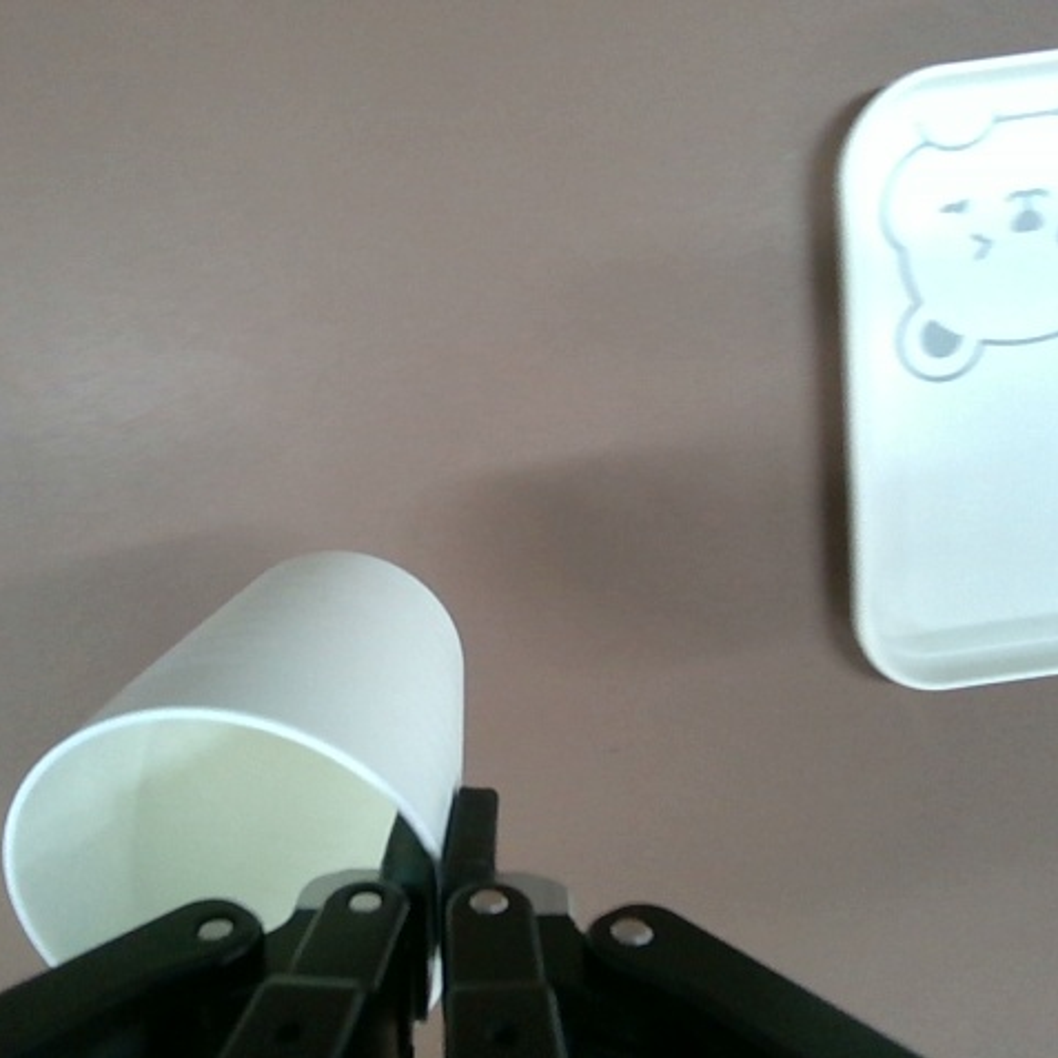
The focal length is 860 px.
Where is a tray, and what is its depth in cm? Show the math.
Pixel: (1023, 189)
Opposite edges: (1021, 56), (1021, 677)
Apparent span = 677 − 56 = 621 px
Real span ≈ 22.2 cm
Distance = focal length × real span ÷ apparent span = 860 × 22.2 ÷ 621 = 30.7 cm
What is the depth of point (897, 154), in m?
0.29
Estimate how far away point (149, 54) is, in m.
0.28
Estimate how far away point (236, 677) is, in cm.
13.9
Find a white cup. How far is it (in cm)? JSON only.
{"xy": [260, 759], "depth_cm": 21.6}
